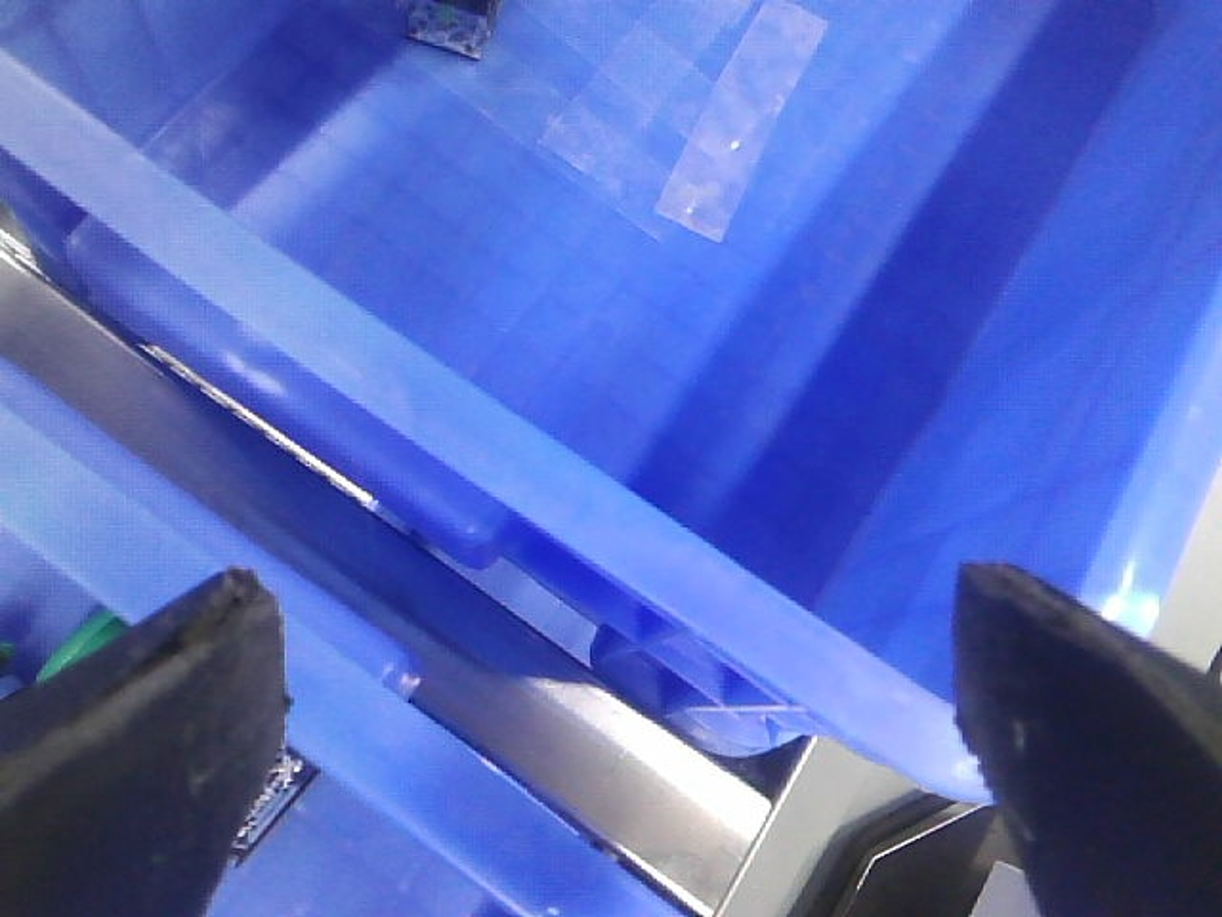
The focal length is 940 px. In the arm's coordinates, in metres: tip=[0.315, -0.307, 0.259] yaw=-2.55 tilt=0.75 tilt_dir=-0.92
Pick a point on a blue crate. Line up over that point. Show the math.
Blue crate: at (739, 316)
Spot straight below the gripper: (615, 766)
Gap right in the image ~ 0.044 m
Gap up in the image ~ 0.168 m
Image right, in the arm's axes = (cos(yaw), sin(yaw)) = (cos(-2.55), sin(-2.55)) = (-0.830, -0.558)
Image up, in the arm's axes = (-sin(yaw), cos(yaw)) = (0.558, -0.830)
Move = gap right * image right + gap up * image up = 0.044 * (-0.830, -0.558) + 0.168 * (0.558, -0.830) = (0.057, -0.164) m
New position = tip + move = (0.315, -0.307) + (0.057, -0.164) = (0.372, -0.471) m
Length of the move = sqrt(0.057**2 + (-0.164)**2) = 0.174 m
Lined up before the move (within 0.02 m)? 0.174 >= 0.02, so no
